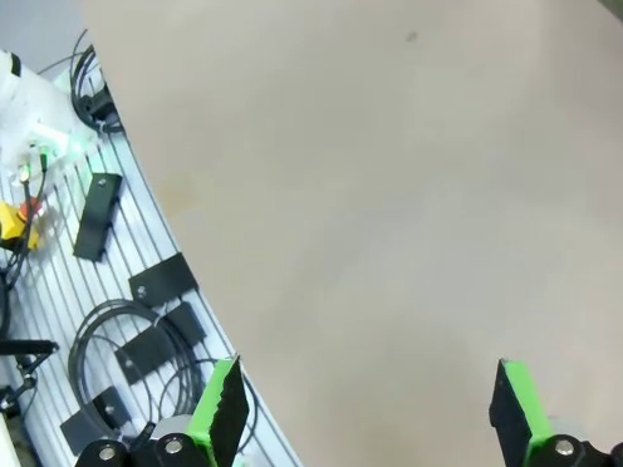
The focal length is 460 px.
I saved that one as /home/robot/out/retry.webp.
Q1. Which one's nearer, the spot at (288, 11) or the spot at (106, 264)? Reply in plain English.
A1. Closer: the spot at (288, 11)

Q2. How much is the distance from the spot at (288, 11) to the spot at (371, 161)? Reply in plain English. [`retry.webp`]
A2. roughly 24.1 cm

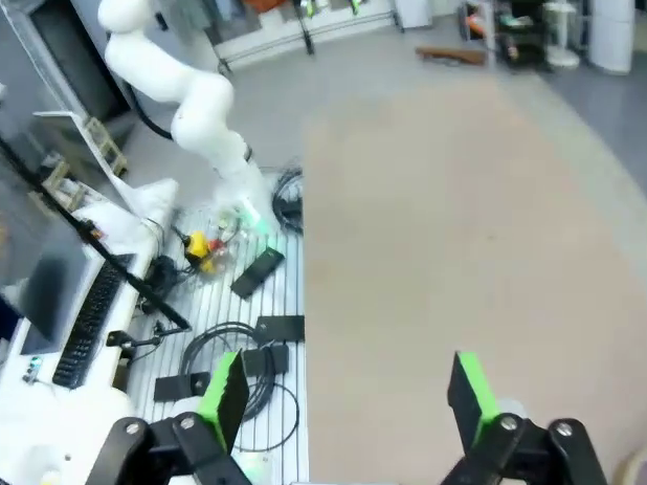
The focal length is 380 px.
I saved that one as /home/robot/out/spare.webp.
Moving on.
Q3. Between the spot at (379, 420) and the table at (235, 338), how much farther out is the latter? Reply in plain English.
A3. Just about 33.6 cm.

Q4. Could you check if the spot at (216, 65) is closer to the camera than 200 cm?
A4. no

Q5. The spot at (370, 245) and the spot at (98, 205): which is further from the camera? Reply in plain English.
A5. Looks like the spot at (98, 205).

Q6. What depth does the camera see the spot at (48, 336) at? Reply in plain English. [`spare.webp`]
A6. I'd estimate 87.9 cm.

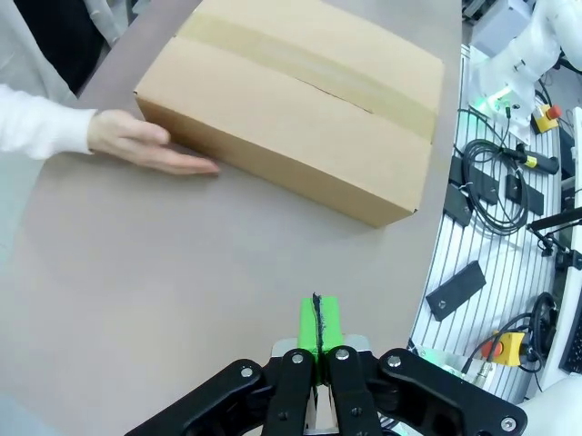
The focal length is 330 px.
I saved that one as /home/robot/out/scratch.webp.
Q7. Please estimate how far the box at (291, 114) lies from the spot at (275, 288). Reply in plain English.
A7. 21.7 cm or so.

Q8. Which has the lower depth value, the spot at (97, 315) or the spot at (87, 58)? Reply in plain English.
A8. The nearer one is the spot at (97, 315).

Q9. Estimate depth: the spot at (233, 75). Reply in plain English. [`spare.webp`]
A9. It's 396.5 cm away.

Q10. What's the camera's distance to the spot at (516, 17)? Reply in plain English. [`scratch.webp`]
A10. It's roughly 133.8 cm from the lens.

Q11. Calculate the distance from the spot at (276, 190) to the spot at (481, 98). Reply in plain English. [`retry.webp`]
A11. It comes to 24.3 cm.

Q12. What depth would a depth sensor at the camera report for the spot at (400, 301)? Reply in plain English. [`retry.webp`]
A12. Somewhere near 42.8 cm.

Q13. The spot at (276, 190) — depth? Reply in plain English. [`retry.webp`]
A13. 48.5 cm from the camera.

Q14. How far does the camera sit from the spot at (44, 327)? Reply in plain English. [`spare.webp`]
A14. 89.0 cm or so.

